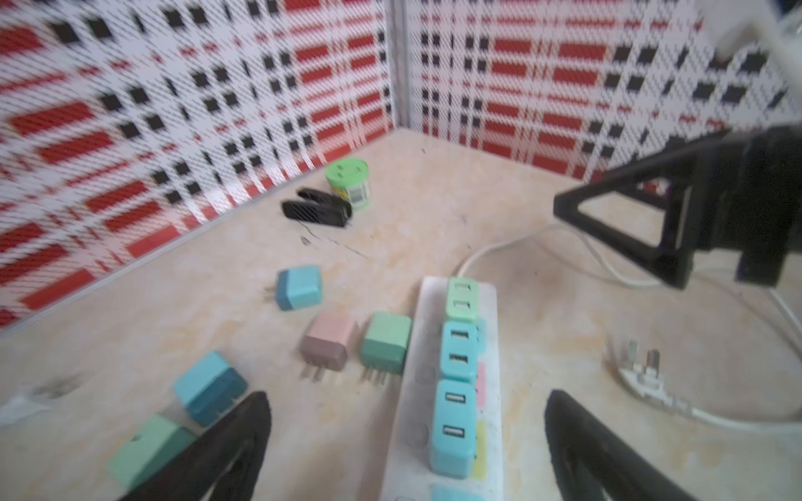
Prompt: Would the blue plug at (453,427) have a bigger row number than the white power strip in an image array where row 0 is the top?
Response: Yes.

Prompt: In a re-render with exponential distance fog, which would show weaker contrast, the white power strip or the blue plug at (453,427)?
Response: The white power strip.

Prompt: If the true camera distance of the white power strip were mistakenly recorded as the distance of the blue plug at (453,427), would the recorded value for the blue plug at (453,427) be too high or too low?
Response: Too high.

